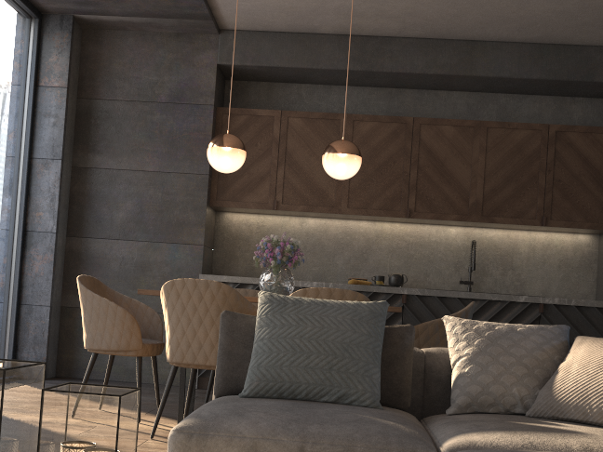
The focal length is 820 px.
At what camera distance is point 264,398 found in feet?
9.77

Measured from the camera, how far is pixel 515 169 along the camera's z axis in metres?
7.01

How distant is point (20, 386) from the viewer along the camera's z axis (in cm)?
146

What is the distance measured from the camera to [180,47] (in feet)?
23.4

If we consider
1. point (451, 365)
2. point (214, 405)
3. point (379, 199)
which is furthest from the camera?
point (379, 199)

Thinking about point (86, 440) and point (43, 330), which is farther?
point (43, 330)

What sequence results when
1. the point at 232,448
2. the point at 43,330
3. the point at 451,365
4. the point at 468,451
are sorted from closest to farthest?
the point at 468,451 < the point at 232,448 < the point at 451,365 < the point at 43,330

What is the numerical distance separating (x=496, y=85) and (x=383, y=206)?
56.2 inches

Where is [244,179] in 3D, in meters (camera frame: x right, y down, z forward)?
(-0.49, -0.40, 7.12)

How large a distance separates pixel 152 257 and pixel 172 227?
307mm

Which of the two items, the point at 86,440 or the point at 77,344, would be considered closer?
the point at 86,440

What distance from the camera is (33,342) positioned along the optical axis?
21.6ft

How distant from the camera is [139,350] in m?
4.70

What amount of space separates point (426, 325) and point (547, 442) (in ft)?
6.61

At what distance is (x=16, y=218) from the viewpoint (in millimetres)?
6606

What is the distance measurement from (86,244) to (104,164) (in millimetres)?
703

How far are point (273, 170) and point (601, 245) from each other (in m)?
2.91

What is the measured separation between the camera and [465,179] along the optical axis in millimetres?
7022

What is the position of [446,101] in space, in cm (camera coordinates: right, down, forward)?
(129, -110, 745)

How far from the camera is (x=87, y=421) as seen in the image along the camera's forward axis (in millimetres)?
1467

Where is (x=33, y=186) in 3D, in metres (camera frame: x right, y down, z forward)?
(-2.19, -0.32, 6.73)

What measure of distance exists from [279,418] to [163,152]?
15.6ft

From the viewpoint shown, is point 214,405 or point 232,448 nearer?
point 232,448
